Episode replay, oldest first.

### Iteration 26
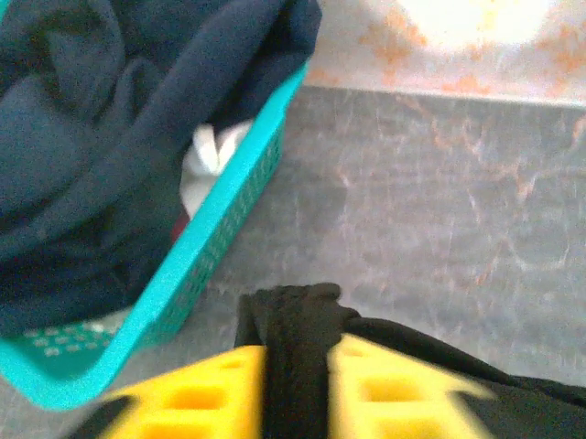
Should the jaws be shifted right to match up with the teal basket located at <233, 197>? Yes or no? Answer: no

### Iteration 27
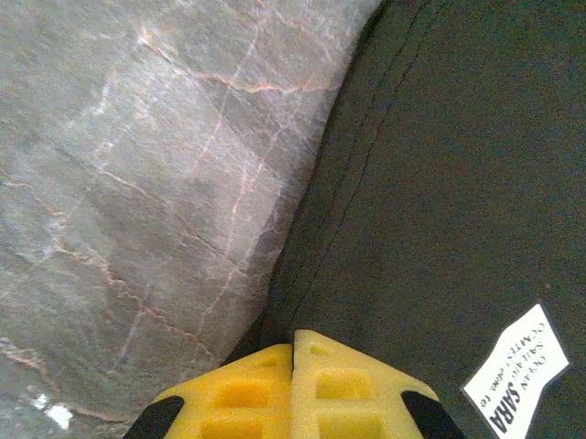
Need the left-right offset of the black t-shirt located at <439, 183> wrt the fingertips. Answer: right: 5.0 centimeters
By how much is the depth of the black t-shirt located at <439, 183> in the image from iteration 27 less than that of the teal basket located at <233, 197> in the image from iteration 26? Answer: 8.0 centimeters

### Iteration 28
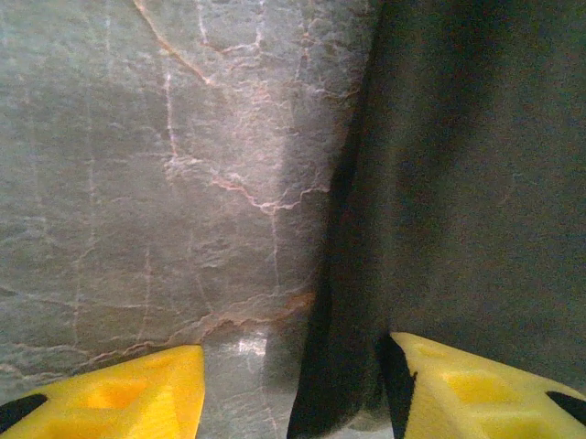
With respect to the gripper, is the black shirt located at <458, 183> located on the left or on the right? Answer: right

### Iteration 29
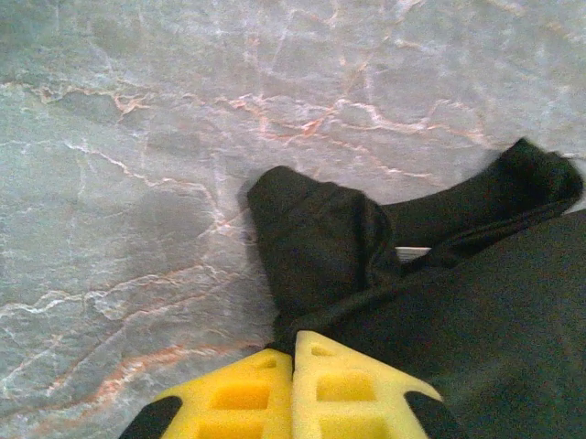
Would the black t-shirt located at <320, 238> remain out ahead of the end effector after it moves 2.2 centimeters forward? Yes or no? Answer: yes
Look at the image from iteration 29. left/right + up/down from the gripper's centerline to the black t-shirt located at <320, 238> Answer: right: 1.0 centimeters, up: 0.5 centimeters

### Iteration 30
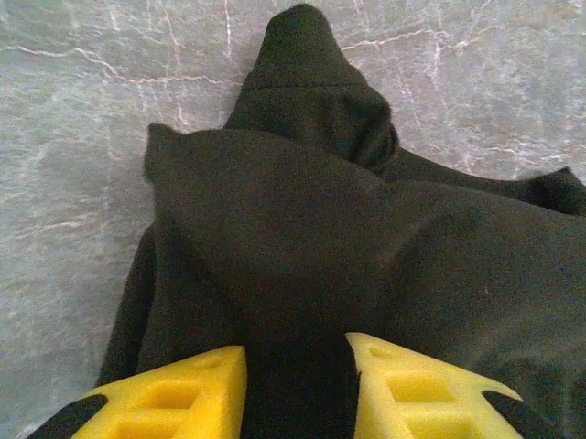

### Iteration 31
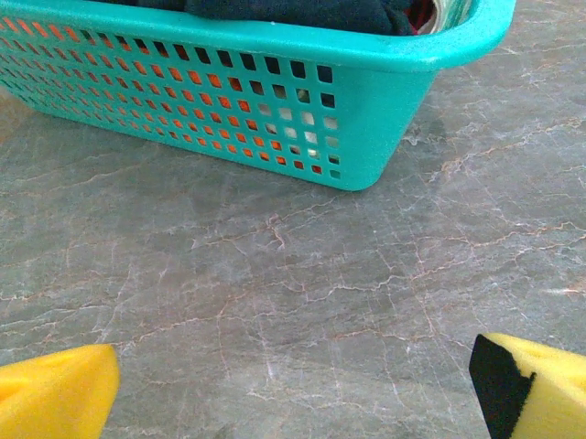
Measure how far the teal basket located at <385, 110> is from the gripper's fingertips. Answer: 9.7 centimeters
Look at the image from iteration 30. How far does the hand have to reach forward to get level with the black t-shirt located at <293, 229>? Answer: 1.1 centimeters
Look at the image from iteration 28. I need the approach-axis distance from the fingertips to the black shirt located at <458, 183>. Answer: 3.6 centimeters
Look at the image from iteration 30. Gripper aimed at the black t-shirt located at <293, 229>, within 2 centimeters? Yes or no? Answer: no
